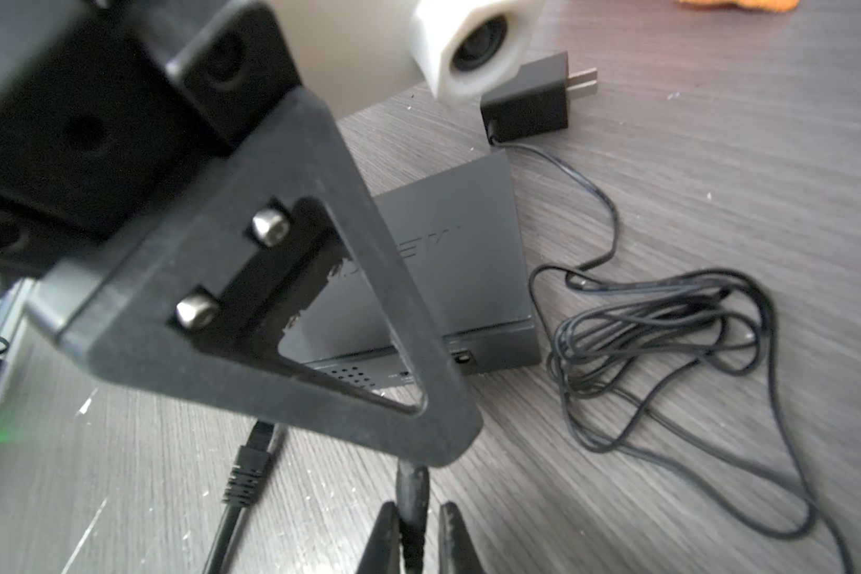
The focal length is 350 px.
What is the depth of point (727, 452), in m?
0.102
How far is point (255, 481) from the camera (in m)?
0.153
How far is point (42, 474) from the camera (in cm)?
22.7
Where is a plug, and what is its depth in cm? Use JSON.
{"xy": [526, 108], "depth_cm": 20.8}
